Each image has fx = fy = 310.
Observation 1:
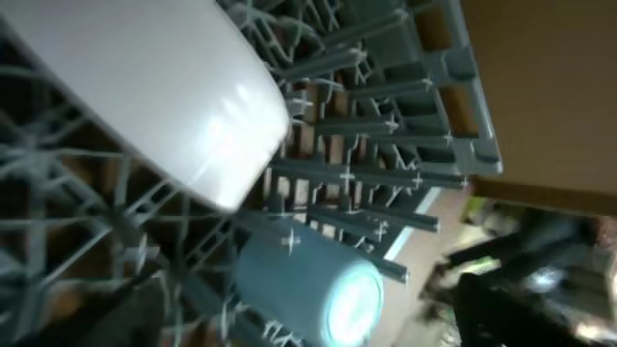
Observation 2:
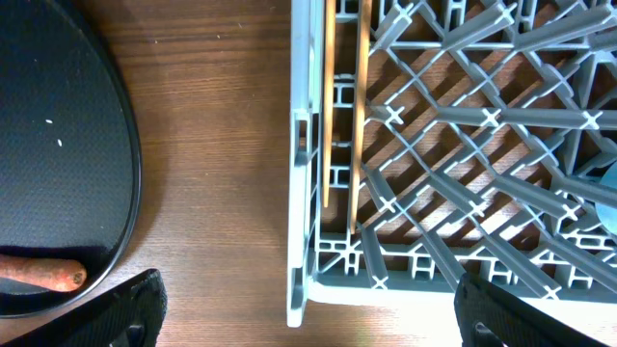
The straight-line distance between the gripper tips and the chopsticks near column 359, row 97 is 7.1 in.
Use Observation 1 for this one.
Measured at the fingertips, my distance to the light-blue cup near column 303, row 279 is 3.7 in.
